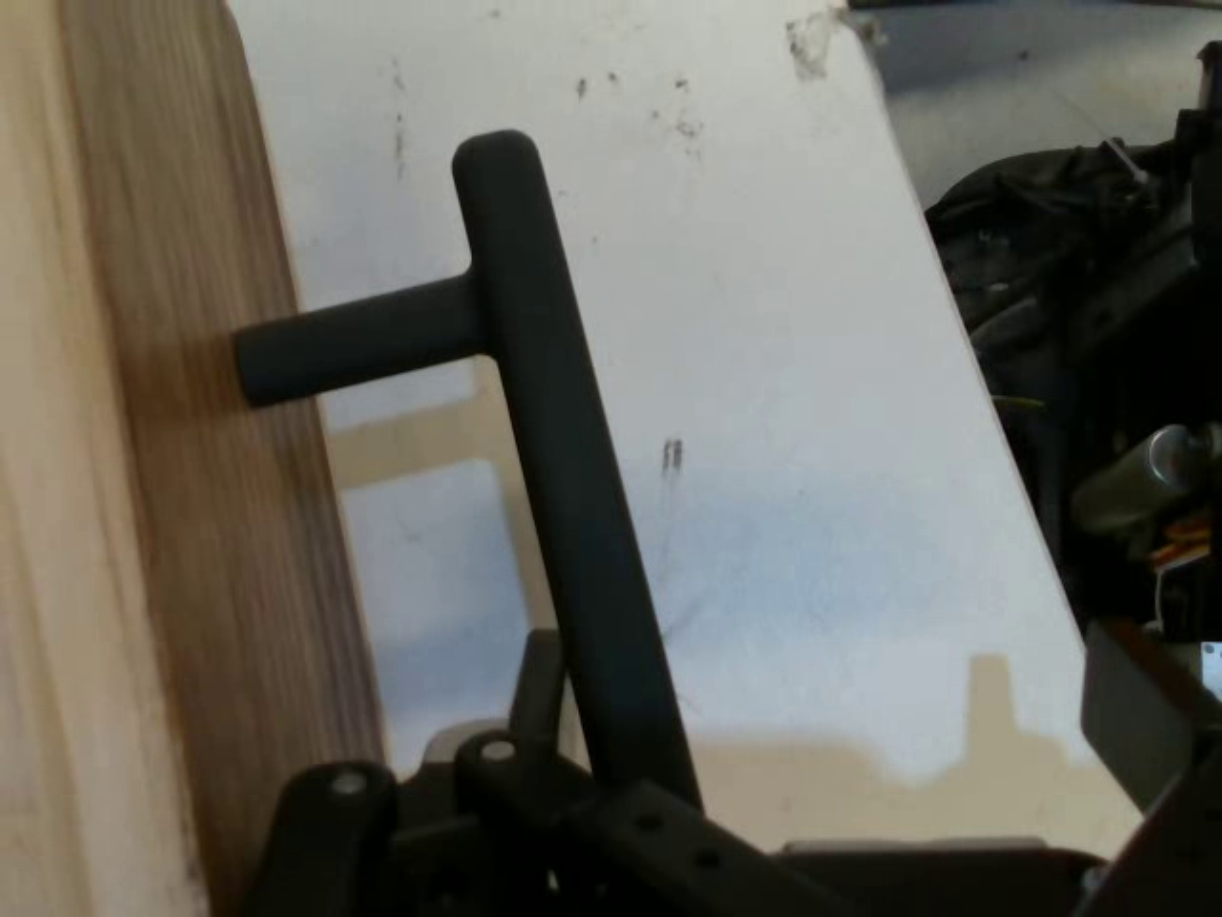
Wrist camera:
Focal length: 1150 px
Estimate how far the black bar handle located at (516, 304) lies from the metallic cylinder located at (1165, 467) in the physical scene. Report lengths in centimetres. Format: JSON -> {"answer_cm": 48.0}
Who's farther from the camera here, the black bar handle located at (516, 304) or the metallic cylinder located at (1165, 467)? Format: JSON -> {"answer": "metallic cylinder"}
